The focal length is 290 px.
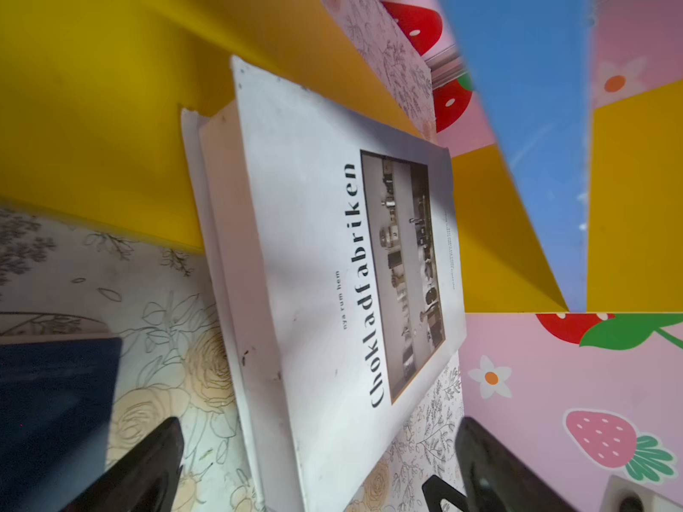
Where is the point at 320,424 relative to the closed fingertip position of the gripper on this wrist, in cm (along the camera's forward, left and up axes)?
(3.3, 0.2, -1.6)

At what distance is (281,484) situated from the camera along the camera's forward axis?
12.1 cm

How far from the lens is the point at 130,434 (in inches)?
4.16

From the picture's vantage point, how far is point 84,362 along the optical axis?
0.286ft

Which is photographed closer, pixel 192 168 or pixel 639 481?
pixel 192 168

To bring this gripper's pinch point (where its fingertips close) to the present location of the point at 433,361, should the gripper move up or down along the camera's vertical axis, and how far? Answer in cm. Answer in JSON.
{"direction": "down", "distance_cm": 2.5}

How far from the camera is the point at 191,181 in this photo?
5.00 inches

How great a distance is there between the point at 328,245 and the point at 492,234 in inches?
11.49

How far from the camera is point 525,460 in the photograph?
0.436 m

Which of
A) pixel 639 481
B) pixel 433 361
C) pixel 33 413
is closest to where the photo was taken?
pixel 33 413

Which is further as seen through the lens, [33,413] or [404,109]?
[404,109]

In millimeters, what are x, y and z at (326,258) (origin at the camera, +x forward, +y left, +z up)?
(136, 8, -2)

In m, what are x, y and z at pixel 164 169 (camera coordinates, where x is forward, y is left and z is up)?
(0.121, 0.077, 0.035)

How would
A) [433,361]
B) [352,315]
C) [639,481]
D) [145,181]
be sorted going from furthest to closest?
[639,481]
[433,361]
[352,315]
[145,181]

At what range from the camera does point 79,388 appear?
8.6 cm

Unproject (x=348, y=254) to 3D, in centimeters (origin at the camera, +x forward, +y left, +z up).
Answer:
(15.0, -0.3, 0.0)

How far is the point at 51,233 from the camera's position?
0.096 metres

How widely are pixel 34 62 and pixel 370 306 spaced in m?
0.164

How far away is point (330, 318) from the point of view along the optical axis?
13.5 centimetres

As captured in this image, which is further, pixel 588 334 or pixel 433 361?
pixel 588 334

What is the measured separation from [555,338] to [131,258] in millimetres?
505

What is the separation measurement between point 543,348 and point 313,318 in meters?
0.438

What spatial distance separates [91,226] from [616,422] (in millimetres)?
560

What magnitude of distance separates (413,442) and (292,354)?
248mm

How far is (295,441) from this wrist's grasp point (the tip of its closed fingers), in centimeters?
2.9

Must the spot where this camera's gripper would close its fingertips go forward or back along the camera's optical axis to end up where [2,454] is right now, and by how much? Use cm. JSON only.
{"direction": "back", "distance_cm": 2.0}

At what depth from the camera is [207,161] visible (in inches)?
4.70
